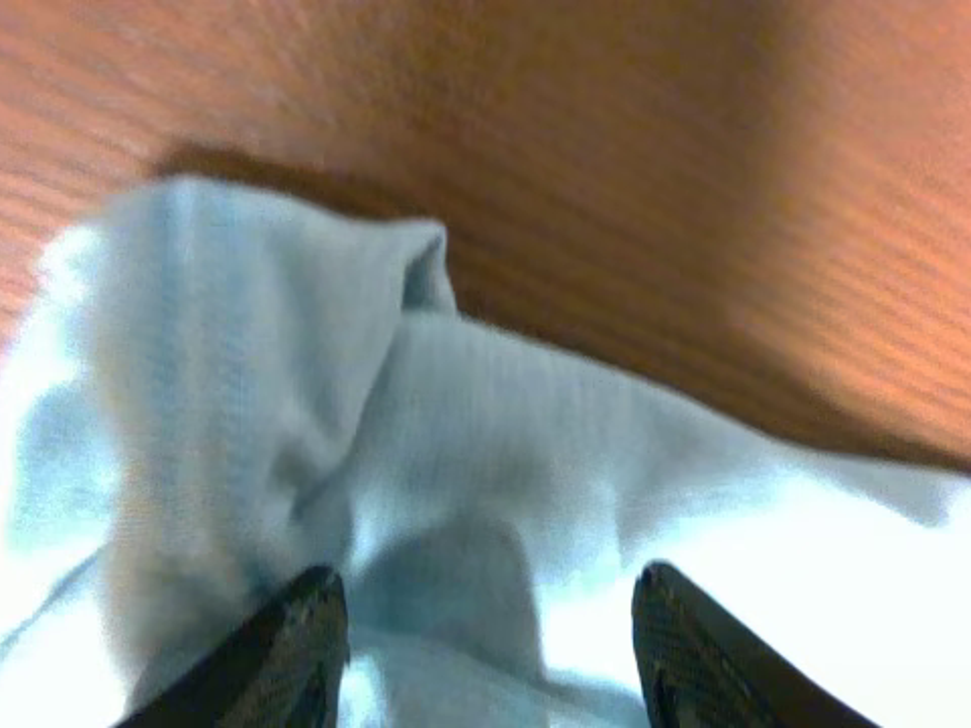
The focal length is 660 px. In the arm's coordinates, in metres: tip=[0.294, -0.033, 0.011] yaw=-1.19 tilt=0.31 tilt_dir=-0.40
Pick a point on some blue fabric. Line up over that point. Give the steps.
Blue fabric: at (257, 421)
Where the gripper would land: (462, 539)
Offset right in the image ~ -0.030 m
Offset up in the image ~ 0.024 m
Image right, in the arm's axes = (cos(yaw), sin(yaw)) = (cos(-1.19), sin(-1.19)) = (0.372, -0.928)
Image up, in the arm's axes = (-sin(yaw), cos(yaw)) = (0.928, 0.372)
Move = offset right * image right + offset up * image up = -0.030 * (0.372, -0.928) + 0.024 * (0.928, 0.372) = (0.011, 0.037) m
Goal = tip + move = (0.294, -0.033) + (0.011, 0.037) = (0.305, 0.004) m
Distance to move = sqrt(0.011**2 + 0.037**2) = 0.039 m
Already lined up (within 0.02 m)? 0.039 >= 0.02, so no
